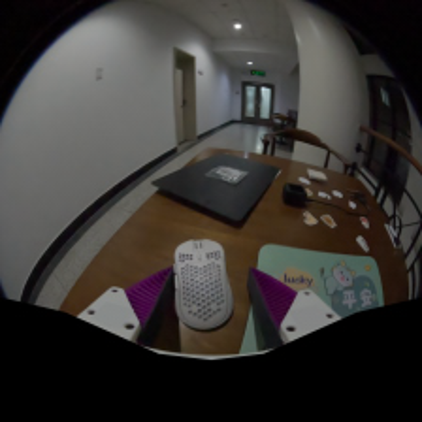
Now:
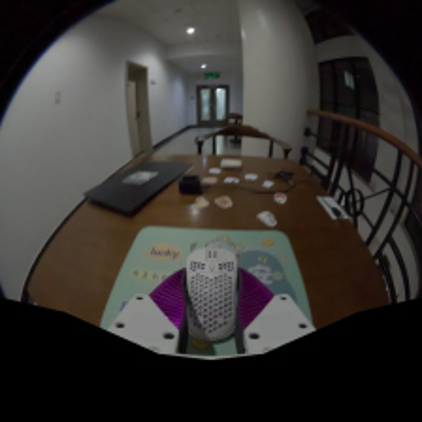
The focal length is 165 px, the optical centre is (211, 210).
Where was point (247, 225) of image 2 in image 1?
[353, 249]
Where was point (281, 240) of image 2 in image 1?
[374, 265]
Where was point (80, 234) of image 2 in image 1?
[159, 242]
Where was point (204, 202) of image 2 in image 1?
[313, 219]
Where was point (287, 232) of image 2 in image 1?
[376, 259]
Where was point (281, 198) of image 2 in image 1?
[365, 223]
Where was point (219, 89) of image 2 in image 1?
[264, 87]
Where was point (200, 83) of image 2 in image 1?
[246, 80]
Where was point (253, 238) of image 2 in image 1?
[359, 263]
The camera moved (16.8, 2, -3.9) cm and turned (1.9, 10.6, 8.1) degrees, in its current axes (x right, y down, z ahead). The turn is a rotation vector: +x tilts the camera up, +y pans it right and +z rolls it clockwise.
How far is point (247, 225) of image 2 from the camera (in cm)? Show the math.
Same point in image 1: (353, 249)
Lens distortion: too large to triangulate
Depth by eye ~ 30.0 cm
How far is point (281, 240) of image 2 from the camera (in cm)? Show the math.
Same point in image 1: (374, 265)
Lens distortion: too large to triangulate
Depth by eye ~ 26.2 cm
